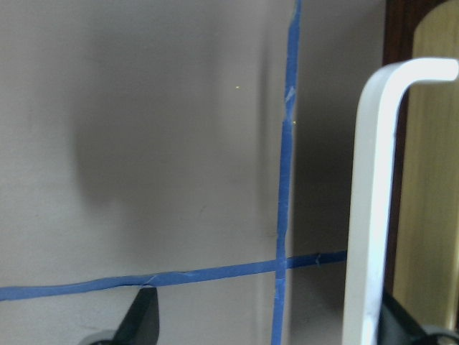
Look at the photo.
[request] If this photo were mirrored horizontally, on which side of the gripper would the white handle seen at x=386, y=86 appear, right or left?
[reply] left
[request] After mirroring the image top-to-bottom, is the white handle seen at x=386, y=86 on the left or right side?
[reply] right
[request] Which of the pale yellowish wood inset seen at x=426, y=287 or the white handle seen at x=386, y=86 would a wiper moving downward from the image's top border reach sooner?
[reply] the white handle
